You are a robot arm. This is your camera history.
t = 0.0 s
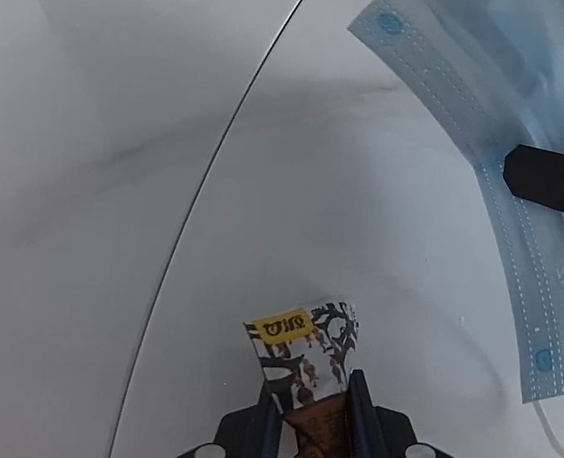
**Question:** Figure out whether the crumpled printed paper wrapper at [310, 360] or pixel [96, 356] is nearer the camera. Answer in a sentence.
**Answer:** Between pixel [96, 356] and the crumpled printed paper wrapper at [310, 360], the lens is nearest to the crumpled printed paper wrapper at [310, 360].

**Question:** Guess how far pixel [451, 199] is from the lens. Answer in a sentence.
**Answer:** From the look of it, pixel [451, 199] is 0.163 meters from the camera.

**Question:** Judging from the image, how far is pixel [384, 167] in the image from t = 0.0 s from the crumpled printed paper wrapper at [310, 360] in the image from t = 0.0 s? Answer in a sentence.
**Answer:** The distance separating pixel [384, 167] in the image from t = 0.0 s and the crumpled printed paper wrapper at [310, 360] in the image from t = 0.0 s is roughly 0.097 meters.

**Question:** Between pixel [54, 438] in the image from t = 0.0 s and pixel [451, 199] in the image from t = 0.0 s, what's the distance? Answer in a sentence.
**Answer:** In the real scene, pixel [54, 438] in the image from t = 0.0 s and pixel [451, 199] in the image from t = 0.0 s are separated by 0.200 meters, point to point.

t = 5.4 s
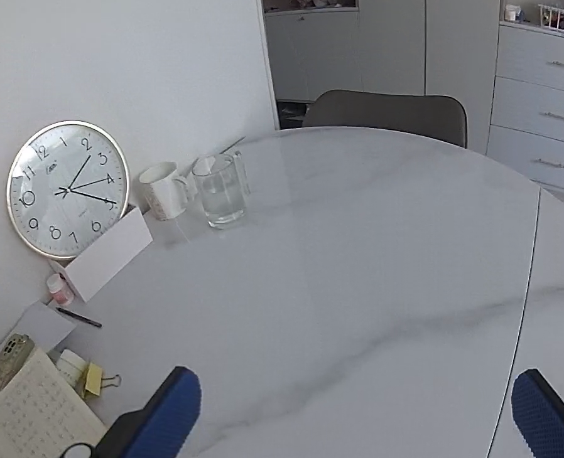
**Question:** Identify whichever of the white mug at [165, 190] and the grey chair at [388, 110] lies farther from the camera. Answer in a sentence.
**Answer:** Between the white mug at [165, 190] and the grey chair at [388, 110], the one lying at greater depth is the grey chair.

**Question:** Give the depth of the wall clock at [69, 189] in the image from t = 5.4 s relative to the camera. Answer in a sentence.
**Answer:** Seen from the camera, the wall clock at [69, 189] in the image from t = 5.4 s lies at a depth of 0.661 meters.

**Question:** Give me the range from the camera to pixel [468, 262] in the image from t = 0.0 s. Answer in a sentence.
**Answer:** The camera sees pixel [468, 262] in the image from t = 0.0 s at a depth of 0.152 meters.

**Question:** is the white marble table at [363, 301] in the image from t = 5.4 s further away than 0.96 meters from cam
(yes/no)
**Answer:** no

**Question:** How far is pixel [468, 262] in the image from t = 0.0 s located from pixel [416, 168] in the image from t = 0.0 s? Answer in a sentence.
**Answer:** Measured point to point, pixel [468, 262] in the image from t = 0.0 s and pixel [416, 168] in the image from t = 0.0 s are 0.049 meters apart.

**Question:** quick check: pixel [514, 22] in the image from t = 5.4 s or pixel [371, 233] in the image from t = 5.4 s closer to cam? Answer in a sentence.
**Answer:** In the depth comparison of pixel [514, 22] in the image from t = 5.4 s and pixel [371, 233] in the image from t = 5.4 s, the closer one is pixel [371, 233] in the image from t = 5.4 s.

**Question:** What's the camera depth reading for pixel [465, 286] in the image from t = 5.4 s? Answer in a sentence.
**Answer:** Pixel [465, 286] in the image from t = 5.4 s is at a depth of 0.530 meters.

